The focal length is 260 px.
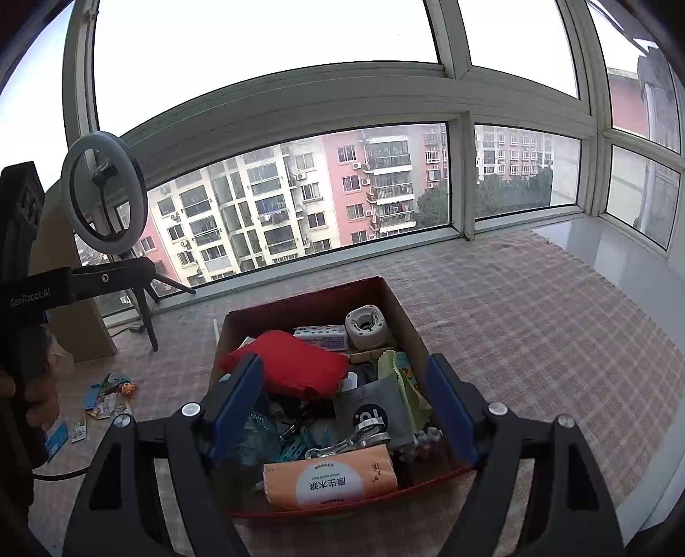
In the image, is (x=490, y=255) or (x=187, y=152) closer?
(x=187, y=152)

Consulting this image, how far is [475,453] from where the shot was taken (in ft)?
0.196

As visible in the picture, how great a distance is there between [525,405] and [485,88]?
0.645 metres

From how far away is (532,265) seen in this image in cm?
50.1

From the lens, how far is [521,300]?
419 mm

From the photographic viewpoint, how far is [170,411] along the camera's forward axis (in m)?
0.330

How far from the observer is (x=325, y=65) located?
404 mm

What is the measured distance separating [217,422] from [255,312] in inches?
13.26

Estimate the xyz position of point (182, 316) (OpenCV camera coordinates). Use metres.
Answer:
(-0.394, 0.075, 0.556)

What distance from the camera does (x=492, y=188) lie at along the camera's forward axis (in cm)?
64.4

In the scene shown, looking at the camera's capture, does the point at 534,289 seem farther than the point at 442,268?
No

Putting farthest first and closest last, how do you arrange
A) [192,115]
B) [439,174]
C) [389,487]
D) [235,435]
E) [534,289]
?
1. [439,174]
2. [534,289]
3. [192,115]
4. [389,487]
5. [235,435]

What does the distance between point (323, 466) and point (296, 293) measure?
1.360 ft

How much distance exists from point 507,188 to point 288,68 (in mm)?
683

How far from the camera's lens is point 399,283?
0.531 meters

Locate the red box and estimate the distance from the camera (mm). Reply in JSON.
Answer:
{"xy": [308, 296], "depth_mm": 395}

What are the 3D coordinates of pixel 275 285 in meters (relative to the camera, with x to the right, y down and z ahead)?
(-0.158, 0.001, 0.600)

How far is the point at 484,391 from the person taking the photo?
0.968 ft
